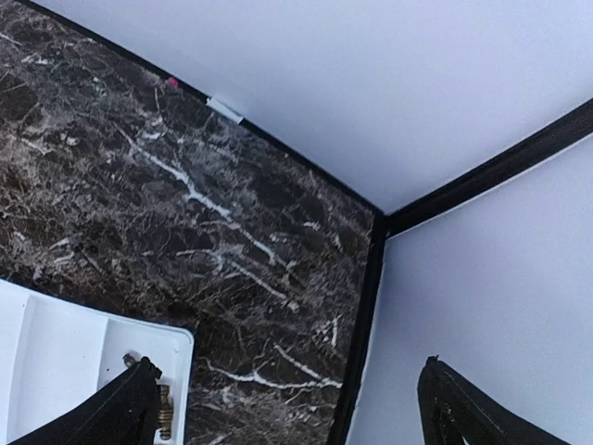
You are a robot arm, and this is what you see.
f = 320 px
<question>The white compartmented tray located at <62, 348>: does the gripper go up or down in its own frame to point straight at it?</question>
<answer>down</answer>
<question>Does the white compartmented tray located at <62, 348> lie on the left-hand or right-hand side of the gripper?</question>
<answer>left</answer>
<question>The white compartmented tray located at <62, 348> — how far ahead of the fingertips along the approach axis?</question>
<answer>about 9.9 centimeters</answer>
